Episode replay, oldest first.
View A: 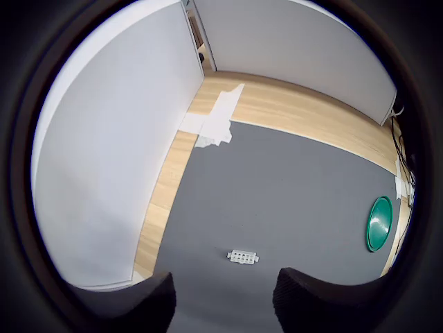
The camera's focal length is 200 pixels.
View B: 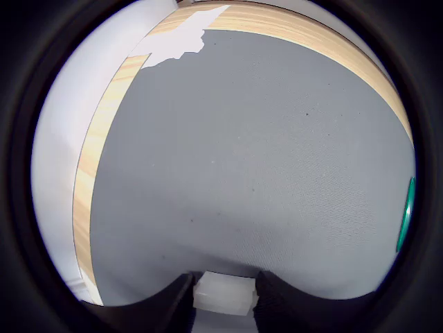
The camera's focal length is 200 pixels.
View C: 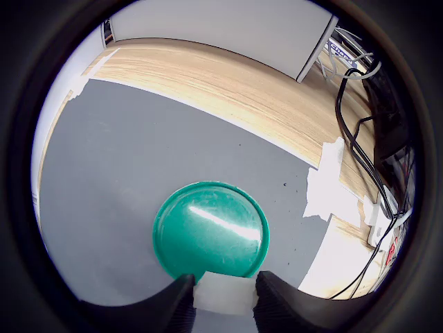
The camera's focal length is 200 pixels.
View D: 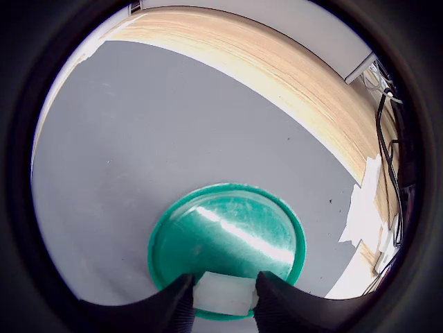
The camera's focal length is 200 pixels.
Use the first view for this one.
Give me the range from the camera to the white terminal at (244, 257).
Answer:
Approximately 17.2 cm
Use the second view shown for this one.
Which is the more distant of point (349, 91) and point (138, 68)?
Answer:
Point (138, 68)
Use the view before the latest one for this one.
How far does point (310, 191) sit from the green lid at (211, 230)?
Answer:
Approximately 8.8 cm
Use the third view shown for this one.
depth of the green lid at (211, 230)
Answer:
Approximately 13.7 cm
